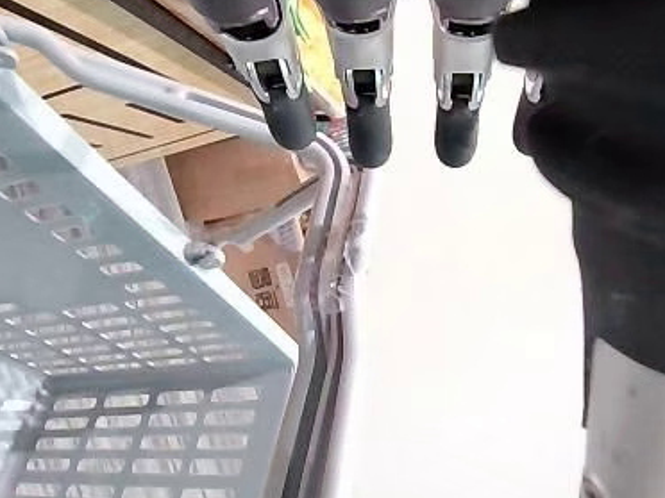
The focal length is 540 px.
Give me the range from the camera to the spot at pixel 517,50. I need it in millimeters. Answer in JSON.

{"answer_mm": 64}

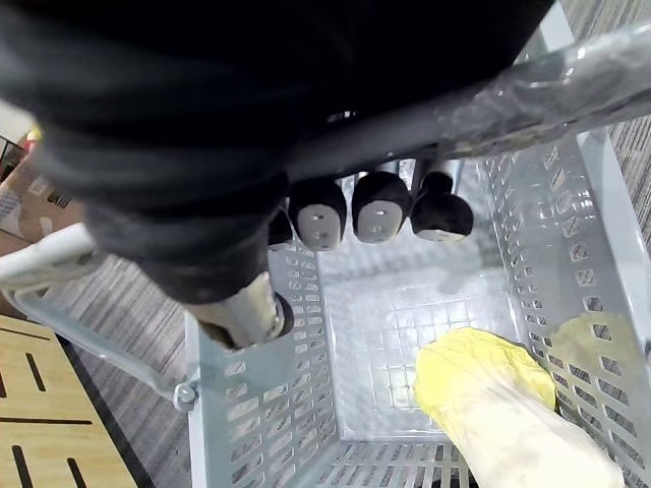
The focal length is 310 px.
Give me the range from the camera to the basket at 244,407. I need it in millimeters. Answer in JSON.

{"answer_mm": 240}

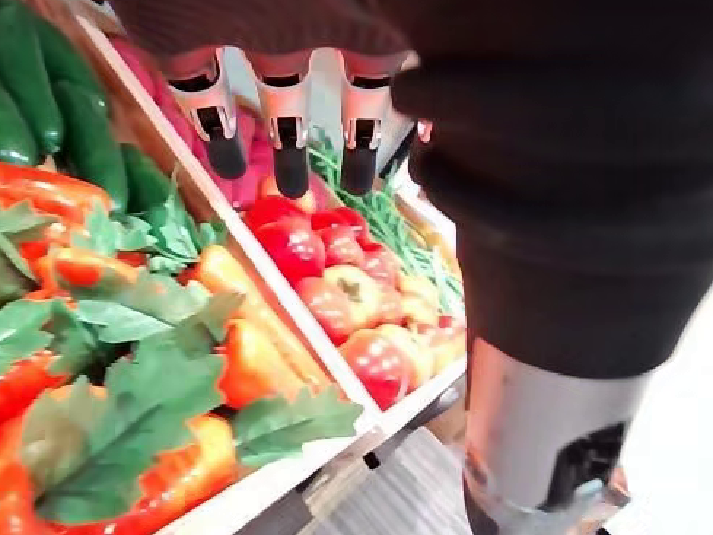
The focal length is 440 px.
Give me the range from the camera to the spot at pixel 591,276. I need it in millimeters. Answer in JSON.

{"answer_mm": 64}

